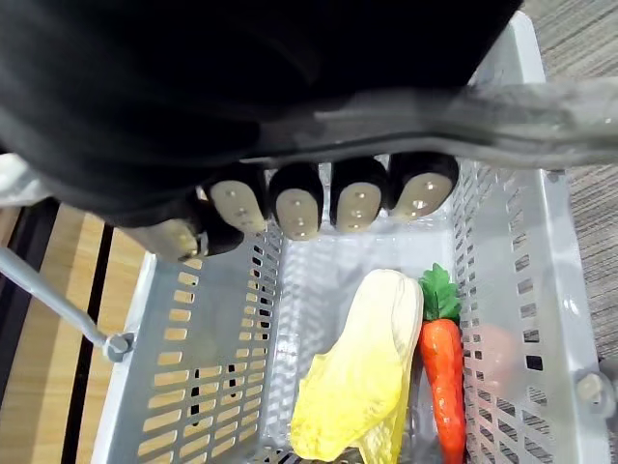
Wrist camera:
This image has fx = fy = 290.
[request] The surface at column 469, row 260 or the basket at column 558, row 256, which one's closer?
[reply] The basket at column 558, row 256
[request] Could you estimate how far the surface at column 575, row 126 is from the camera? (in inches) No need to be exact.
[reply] 3 in
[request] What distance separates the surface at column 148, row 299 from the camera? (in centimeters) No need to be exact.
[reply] 19 cm
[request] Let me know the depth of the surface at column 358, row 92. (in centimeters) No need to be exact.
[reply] 6 cm
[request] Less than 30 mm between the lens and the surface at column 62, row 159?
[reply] No
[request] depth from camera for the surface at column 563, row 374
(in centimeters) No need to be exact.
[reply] 11 cm
